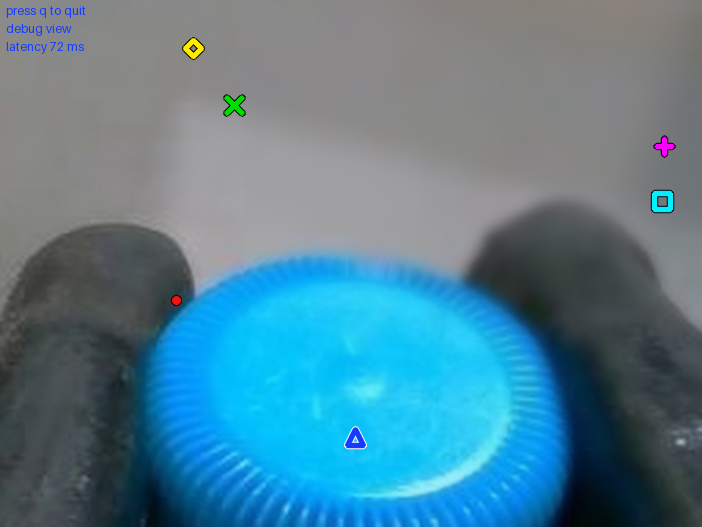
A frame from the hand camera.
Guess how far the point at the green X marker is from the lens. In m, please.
0.40
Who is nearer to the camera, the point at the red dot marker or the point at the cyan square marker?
point at the red dot marker
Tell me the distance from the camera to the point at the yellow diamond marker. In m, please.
0.39
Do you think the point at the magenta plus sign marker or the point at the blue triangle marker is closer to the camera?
point at the blue triangle marker
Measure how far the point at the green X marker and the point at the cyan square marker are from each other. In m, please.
0.15
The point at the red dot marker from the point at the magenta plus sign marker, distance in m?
0.33
